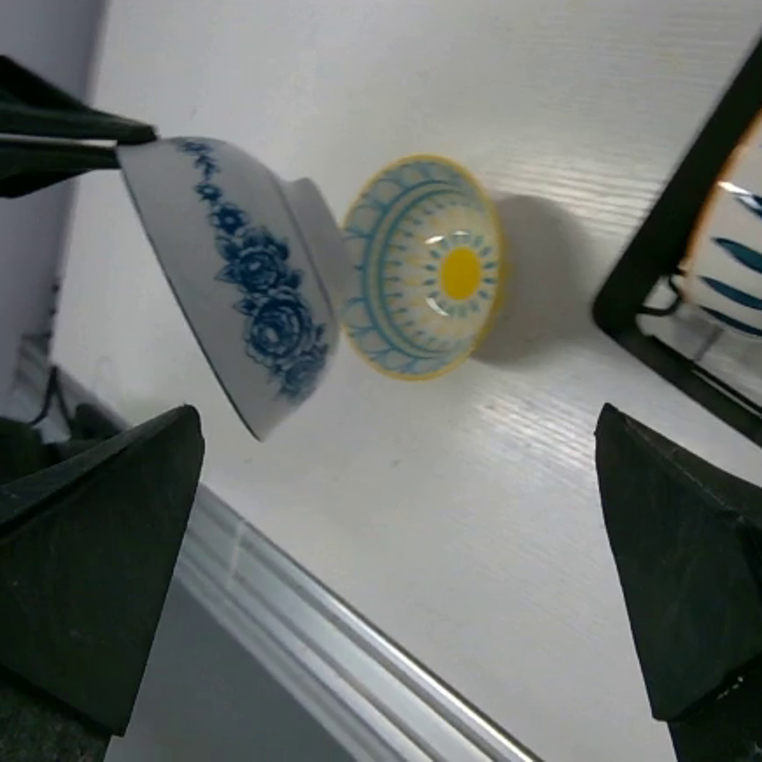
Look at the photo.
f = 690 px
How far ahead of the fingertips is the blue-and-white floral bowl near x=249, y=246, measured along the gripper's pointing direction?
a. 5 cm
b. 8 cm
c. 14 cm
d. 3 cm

b.

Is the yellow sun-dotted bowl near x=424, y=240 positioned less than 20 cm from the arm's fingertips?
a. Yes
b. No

b.

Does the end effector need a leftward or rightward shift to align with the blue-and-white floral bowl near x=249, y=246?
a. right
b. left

b.

